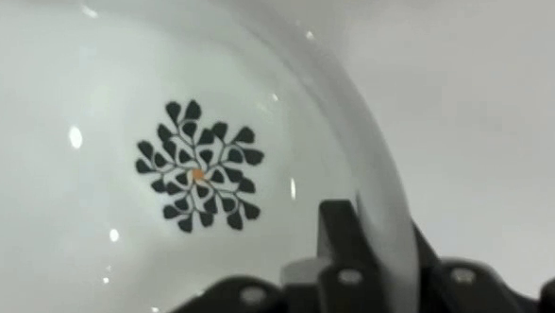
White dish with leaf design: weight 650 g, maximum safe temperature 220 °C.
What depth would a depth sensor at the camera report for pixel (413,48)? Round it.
Approx. 22 centimeters.

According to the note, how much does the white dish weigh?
The white dish weighs 650 g.

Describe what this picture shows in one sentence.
A close-up of a glossy white bowl or dish with a dark leafy design and a small orange center, with black gripper parts along the bottom edge.

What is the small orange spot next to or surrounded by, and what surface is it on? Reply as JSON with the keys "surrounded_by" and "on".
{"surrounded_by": "dark leaf shapes", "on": "glossy white dish"}

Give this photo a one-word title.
Tableware

